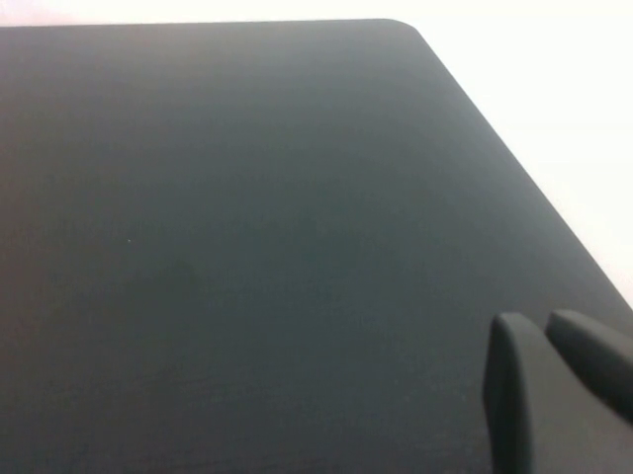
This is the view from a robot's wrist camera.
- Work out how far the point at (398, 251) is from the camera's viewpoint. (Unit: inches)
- about 12 inches
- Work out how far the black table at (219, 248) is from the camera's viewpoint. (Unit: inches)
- about 11 inches
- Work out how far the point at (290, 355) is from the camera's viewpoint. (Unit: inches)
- about 10 inches
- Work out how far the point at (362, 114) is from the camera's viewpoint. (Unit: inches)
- about 16 inches
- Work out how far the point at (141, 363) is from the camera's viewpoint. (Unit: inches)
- about 9 inches
